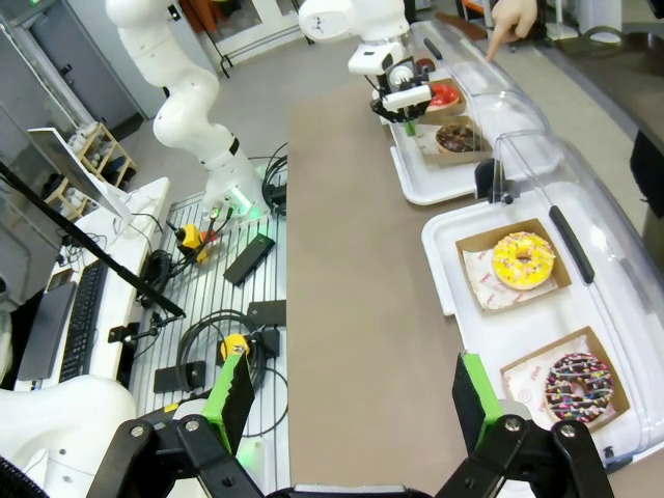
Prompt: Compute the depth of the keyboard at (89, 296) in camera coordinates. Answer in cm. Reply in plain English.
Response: From the lens, the keyboard at (89, 296) is about 98.9 cm away.

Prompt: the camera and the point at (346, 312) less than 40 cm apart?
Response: No

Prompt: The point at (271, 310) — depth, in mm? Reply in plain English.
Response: Seen from the camera, the point at (271, 310) lies at a depth of 817 mm.

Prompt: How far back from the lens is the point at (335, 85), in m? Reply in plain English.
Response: From the lens, the point at (335, 85) is about 2.833 m away.

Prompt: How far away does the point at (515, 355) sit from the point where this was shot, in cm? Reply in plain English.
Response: In this image, the depth of the point at (515, 355) is roughly 45.5 cm.

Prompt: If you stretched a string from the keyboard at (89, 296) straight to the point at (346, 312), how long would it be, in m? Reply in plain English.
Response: The 3D distance between the keyboard at (89, 296) and the point at (346, 312) comes to 0.865 m.

